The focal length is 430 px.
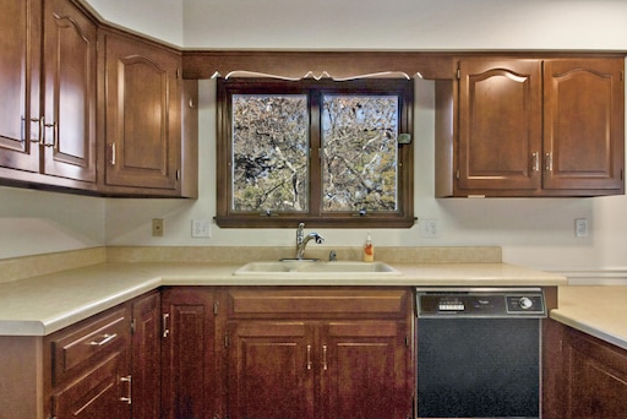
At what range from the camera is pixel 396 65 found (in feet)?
7.79

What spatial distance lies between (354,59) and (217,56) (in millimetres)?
742

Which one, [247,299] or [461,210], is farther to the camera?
[461,210]

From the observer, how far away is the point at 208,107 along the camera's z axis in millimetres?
2641

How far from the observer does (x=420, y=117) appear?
264 centimetres

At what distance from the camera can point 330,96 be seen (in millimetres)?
2694

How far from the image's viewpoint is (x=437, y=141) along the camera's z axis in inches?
101

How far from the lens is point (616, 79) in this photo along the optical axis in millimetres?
2313

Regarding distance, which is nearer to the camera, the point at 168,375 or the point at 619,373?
the point at 619,373

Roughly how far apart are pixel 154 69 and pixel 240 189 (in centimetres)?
82

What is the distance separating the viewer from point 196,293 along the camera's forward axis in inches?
80.3

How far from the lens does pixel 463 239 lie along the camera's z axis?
2627 millimetres

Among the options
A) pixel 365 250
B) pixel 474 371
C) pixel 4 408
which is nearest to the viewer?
pixel 4 408

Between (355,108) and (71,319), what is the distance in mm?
1966

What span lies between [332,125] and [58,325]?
188 centimetres

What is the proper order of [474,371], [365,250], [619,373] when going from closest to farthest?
1. [619,373]
2. [474,371]
3. [365,250]

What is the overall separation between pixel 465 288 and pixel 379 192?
0.88m

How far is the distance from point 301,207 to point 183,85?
967 millimetres

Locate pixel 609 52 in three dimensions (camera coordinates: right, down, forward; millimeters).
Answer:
(1584, -840, 2323)

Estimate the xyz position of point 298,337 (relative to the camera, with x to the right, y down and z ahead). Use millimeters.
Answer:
(-73, 608, 2022)

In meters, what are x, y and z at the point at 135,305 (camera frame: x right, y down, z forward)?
(-0.74, 0.40, 1.77)

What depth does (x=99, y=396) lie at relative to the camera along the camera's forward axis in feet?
4.82
